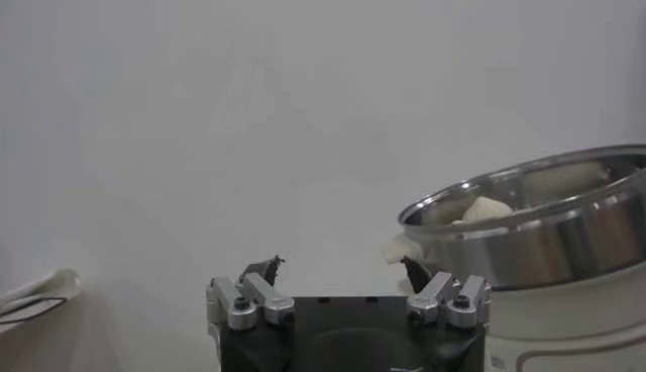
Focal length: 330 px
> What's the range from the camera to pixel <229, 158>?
26.8 inches.
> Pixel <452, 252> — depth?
14.3 inches.
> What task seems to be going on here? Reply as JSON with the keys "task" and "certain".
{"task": "moving bun-like food into or out of a metal container", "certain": false}
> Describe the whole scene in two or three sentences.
A two-fingered gripper with grey metal and black parts reaches in from the bottom, in front of a plain pale background. To the right is a shiny metal container on a white base, with a pale, pointed bun-like item inside. At the left edge there is part of a white object with a thin dark line along it.
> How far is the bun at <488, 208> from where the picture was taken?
18.4 inches.
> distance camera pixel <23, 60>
24.0 inches.
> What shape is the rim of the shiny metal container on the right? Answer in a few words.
Round
